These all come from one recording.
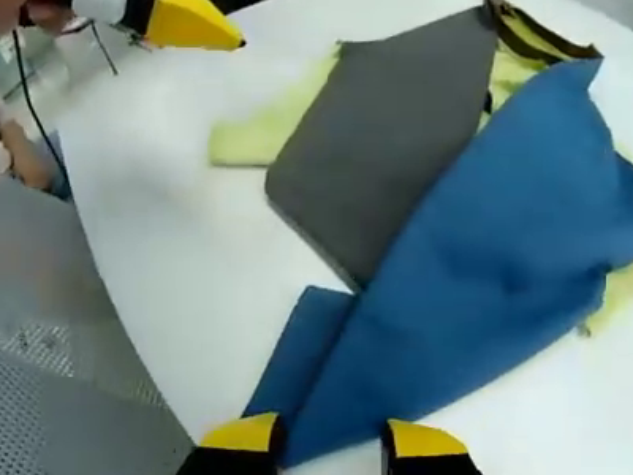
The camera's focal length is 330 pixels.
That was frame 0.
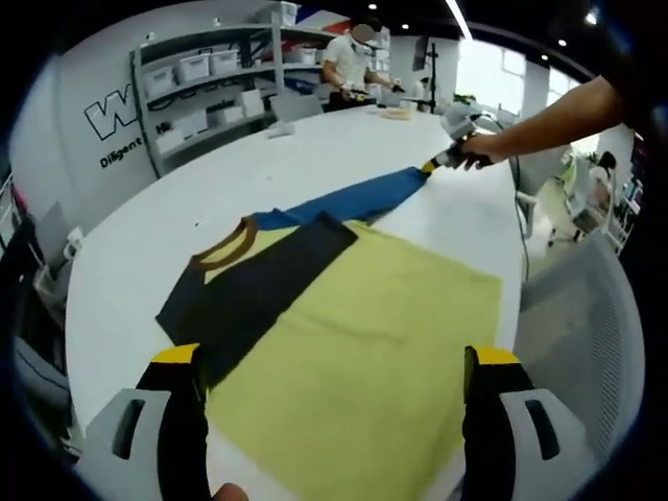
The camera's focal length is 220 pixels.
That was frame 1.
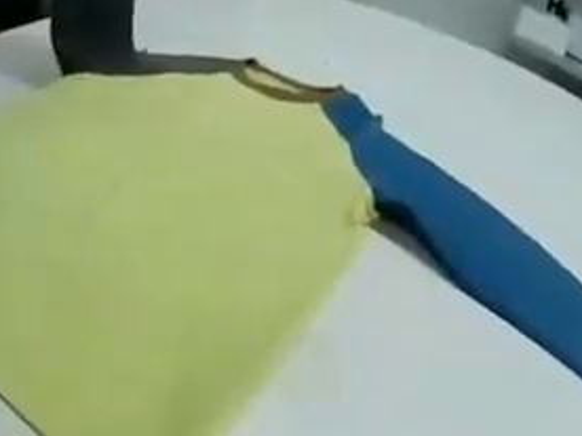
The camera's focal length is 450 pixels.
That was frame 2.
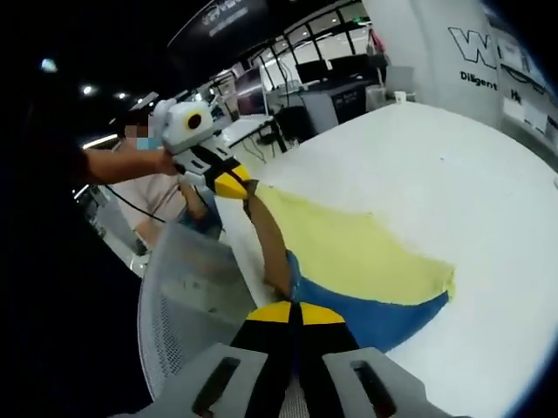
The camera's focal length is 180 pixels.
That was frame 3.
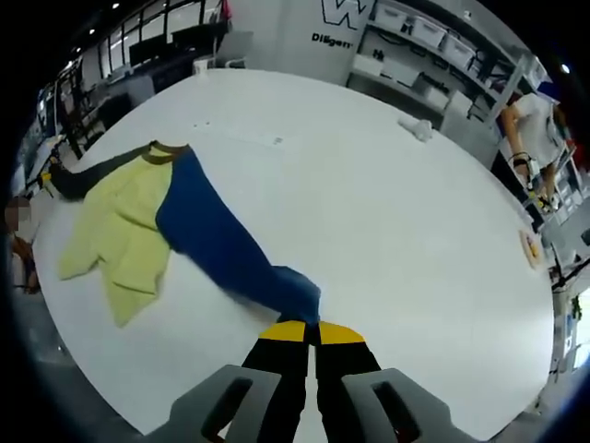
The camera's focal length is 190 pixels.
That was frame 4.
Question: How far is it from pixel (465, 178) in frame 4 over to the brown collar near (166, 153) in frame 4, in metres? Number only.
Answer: 0.881

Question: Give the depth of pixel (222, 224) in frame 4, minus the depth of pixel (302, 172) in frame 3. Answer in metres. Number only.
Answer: -0.282

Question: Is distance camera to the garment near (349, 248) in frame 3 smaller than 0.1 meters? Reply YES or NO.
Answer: NO

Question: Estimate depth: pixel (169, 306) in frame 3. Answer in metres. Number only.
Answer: 0.209

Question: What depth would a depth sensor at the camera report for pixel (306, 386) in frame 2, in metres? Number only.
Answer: 0.212

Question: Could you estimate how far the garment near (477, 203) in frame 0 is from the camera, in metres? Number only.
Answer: 0.147

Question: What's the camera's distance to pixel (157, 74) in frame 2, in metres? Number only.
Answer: 0.460

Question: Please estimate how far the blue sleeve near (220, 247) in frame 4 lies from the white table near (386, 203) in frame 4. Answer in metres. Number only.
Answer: 0.292

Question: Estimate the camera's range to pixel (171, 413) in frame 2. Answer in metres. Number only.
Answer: 0.185

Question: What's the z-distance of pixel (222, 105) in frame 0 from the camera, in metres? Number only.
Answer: 0.275

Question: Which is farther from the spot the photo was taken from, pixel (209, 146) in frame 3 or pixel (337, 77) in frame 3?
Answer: pixel (337, 77) in frame 3

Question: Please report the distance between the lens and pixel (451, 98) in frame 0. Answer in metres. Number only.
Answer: 0.206

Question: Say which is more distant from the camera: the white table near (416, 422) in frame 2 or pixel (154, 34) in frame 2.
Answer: pixel (154, 34) in frame 2

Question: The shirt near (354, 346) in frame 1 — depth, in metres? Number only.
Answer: 0.223

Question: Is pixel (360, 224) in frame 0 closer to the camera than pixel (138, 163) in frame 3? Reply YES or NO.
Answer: YES

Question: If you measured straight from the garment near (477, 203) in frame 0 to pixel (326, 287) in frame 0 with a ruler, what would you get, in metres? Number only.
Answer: 0.083

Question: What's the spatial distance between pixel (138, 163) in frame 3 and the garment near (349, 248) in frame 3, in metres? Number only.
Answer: 0.435

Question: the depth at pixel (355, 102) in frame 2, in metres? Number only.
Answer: 0.472

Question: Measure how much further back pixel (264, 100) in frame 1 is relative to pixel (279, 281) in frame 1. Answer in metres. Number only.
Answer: 1.825

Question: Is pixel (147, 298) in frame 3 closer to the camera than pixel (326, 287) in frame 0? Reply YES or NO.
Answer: NO

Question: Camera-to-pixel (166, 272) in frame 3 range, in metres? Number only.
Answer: 0.247

